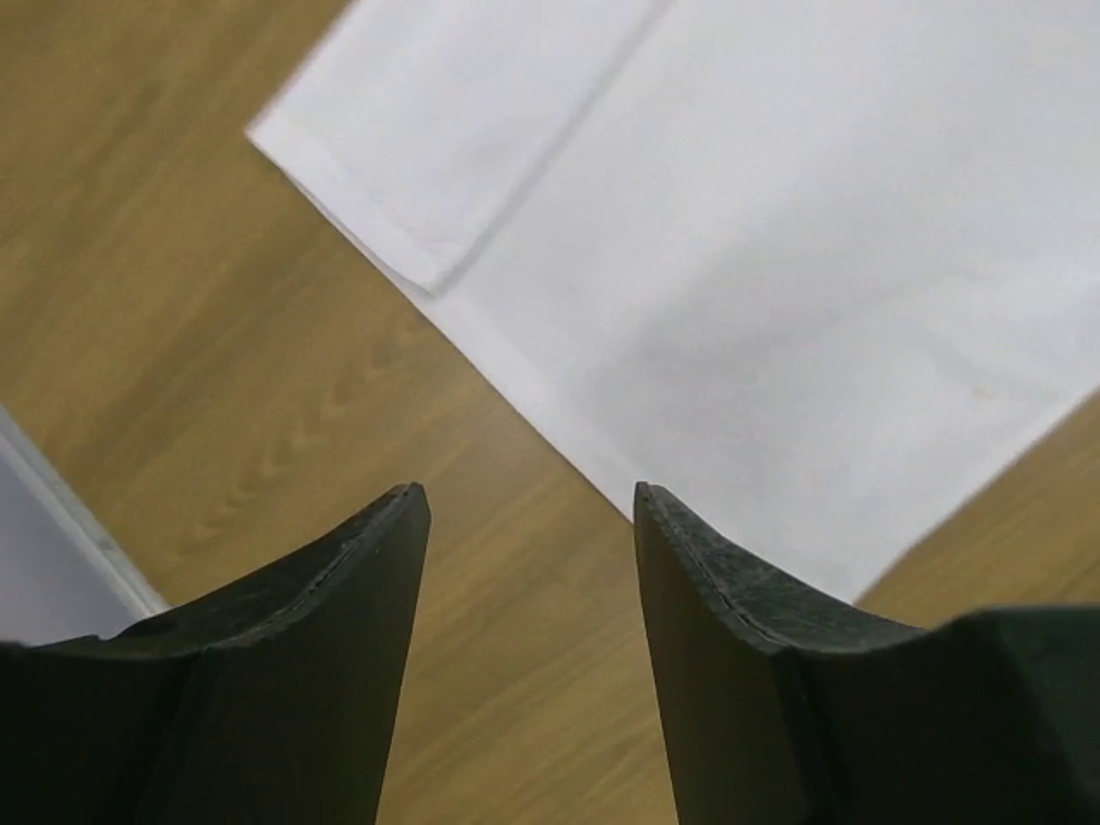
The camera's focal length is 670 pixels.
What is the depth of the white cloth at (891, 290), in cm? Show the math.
Physical size ~ 22.9 cm
Edge pixels: (643, 40), (1037, 437)
Apparent size = sqrt((1037 - 643)**2 + (437 - 40)**2) = 559 px
Distance = focal length * physical size / apparent size = 670 * 22.9 / 559 = 27.4 cm
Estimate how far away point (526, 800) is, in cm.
32.5
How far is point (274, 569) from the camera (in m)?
0.095
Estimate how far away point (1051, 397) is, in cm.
27.0
